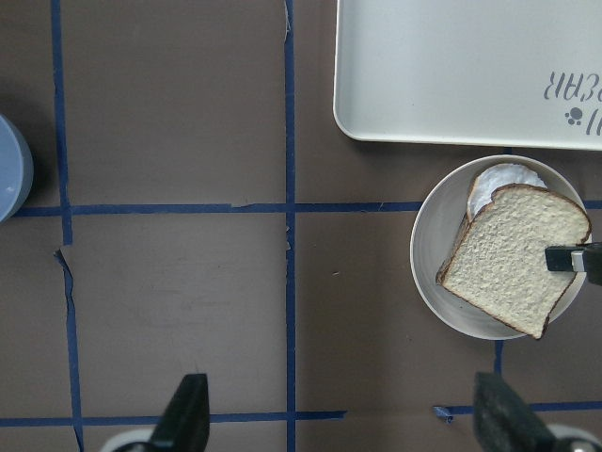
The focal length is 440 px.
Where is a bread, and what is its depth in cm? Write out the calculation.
Location: (496, 268)
Endpoints: (484, 310), (552, 192)
Apparent span = sqrt((552 - 484)^2 + (310 - 192)^2) = 136 px
Actual span: about 13.6 cm
Depth = focal length * actual span / apparent span = 440 * 13.6 / 136 = 44.0 cm
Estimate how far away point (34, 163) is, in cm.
46.0
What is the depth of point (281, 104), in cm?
46.0
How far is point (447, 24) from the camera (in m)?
0.45
